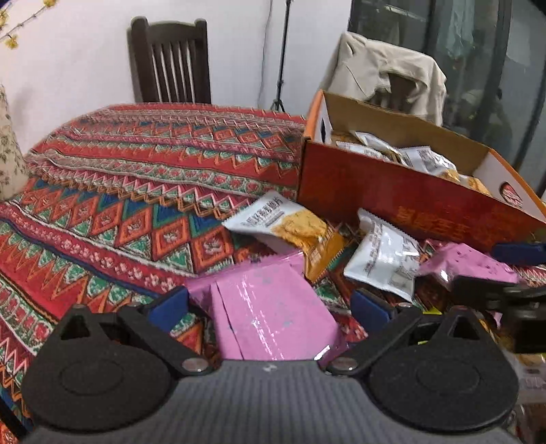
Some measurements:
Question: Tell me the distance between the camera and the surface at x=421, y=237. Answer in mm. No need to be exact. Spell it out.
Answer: two hundred eleven millimetres

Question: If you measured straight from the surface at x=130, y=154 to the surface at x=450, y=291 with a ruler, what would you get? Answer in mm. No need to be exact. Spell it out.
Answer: three hundred seventy-two millimetres

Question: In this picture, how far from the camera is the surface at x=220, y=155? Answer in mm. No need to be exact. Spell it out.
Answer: two hundred ninety-eight millimetres

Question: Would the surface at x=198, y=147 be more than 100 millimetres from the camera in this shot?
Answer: yes

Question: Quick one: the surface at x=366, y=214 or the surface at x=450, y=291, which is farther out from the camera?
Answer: the surface at x=366, y=214

